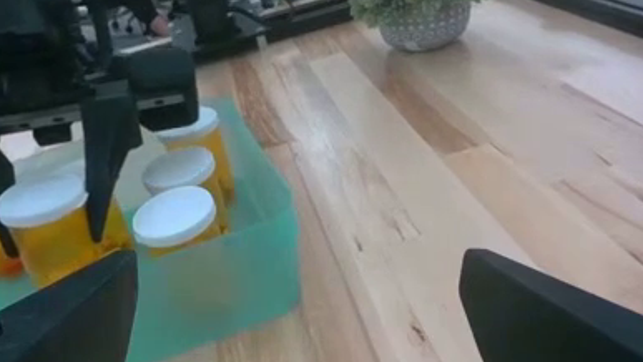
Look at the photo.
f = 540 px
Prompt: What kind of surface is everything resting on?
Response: It is a light wooden surface with a plank pattern.

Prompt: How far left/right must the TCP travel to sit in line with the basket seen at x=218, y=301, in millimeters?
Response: 27 left

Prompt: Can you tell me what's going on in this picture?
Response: A black robotic gripper reaches toward white-lidded amber containers in a translucent teal bin, with a potted plant in the background.

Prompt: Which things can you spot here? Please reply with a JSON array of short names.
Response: ["teal translucent bin", "amber containers with white lids", "black robotic gripper", "green plant in a patterned pot", "wooden surface"]

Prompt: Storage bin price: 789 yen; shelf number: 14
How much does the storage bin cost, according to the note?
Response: 789 yen

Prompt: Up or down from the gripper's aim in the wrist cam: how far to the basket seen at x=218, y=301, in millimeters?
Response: 98 down

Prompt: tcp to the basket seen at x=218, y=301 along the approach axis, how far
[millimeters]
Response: 137

